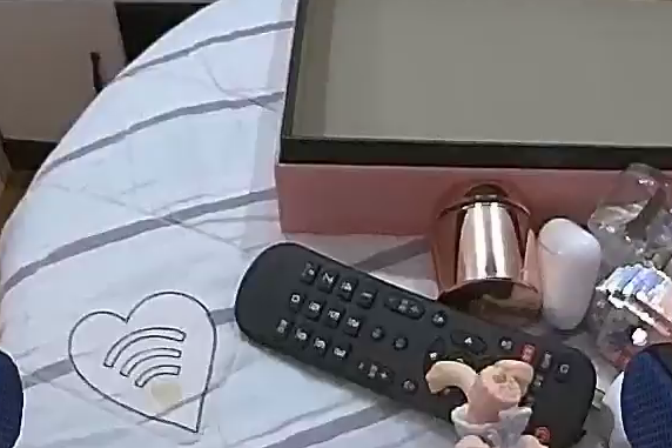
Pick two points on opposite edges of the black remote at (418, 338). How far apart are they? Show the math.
Physical size ≈ 4.3 cm
Endpoints: (395, 402), (433, 301)
Size in the image = √((433 − 395)² + (402 − 301)²) = 108 px
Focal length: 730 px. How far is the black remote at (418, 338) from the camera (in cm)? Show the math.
Depth = focal length × physical size / size in the image = 730 × 4.3 / 108 = 29.1 cm
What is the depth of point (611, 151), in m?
0.298
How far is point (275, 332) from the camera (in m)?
0.292
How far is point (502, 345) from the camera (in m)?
0.267
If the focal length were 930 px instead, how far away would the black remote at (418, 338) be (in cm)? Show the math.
Depth = focal length × physical size / size in the image = 930 × 4.3 / 108 = 37.0 cm
